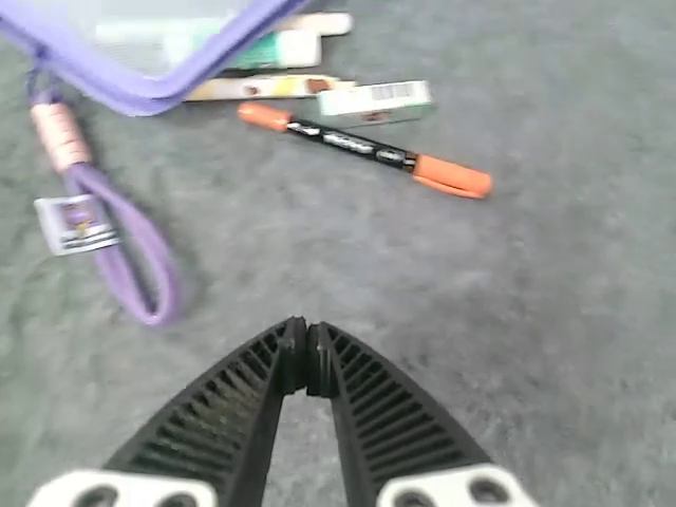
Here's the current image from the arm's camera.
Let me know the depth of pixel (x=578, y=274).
approximately 26.2 cm

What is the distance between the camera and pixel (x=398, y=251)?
approximately 25.5 cm

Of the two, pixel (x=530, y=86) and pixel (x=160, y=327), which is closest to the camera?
pixel (x=160, y=327)

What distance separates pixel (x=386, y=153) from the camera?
approximately 26.2 cm

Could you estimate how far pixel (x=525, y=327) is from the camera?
approximately 25.0 cm

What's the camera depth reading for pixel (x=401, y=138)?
approximately 27.8 cm

